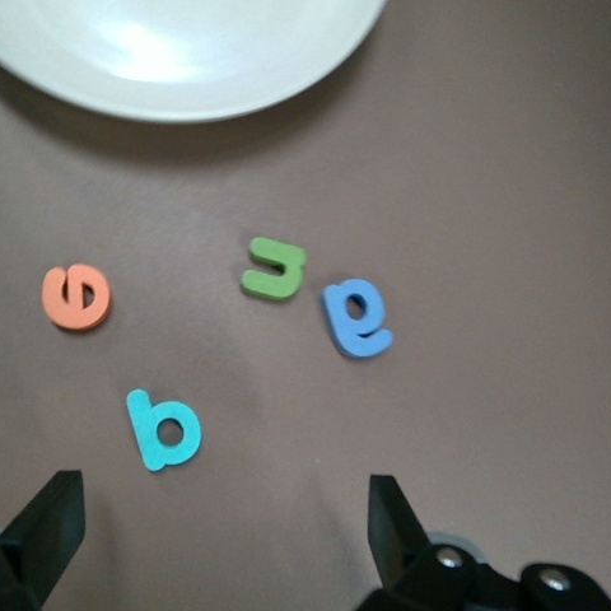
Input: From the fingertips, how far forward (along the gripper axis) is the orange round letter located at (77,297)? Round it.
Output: 0.04 m.
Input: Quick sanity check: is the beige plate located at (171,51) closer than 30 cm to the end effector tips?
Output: Yep.
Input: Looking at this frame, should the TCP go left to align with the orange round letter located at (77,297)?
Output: Yep.
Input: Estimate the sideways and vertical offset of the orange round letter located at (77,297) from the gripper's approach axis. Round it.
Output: Left: 0.06 m and up: 0.06 m.
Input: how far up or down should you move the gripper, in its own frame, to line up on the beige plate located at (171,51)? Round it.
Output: Up: 0.17 m.
